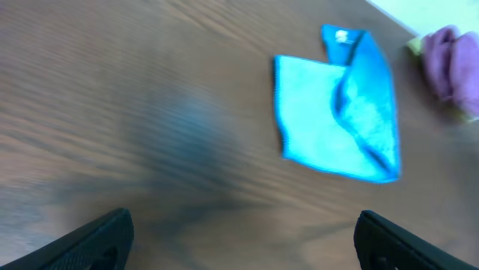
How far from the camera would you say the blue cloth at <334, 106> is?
It's 308 mm away.
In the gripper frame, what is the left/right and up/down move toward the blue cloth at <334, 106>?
You'd move 119 mm to the right and 30 mm down.
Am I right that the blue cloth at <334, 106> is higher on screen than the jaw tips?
Yes.
